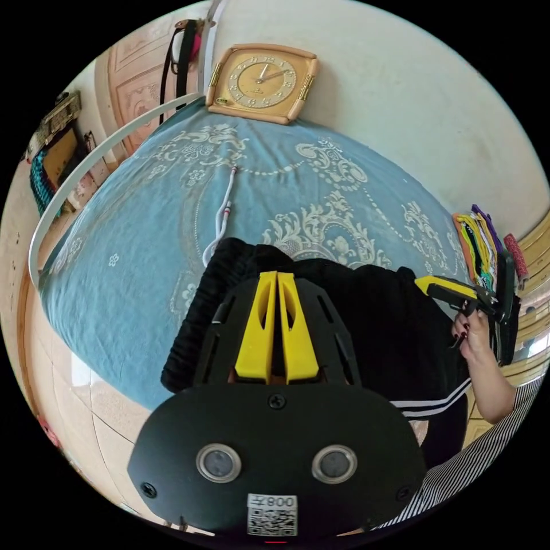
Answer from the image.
[request] How far away from the viewer does point (262,192) sit?
[reply] Depth: 35.4 cm.
[request] I'd like to know the distance between point (160,305) and point (264,412).
[reply] Approximately 26.9 cm.
[request] how far away is point (216,153) from the camera in this shot
[reply] I'd say 38.0 cm.
